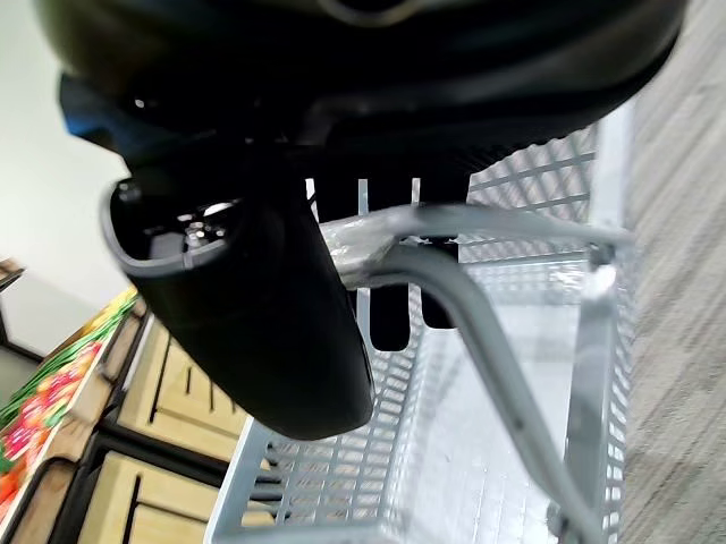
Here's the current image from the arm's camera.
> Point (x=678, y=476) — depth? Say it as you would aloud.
Five hundred fifteen millimetres.
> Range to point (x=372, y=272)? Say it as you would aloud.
Ninety-nine millimetres.
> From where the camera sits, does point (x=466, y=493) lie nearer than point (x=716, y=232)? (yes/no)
Yes.
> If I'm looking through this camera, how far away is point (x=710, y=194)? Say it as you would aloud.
Seven hundred millimetres.
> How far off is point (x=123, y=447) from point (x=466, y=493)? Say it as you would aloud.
Eight hundred sixty millimetres.
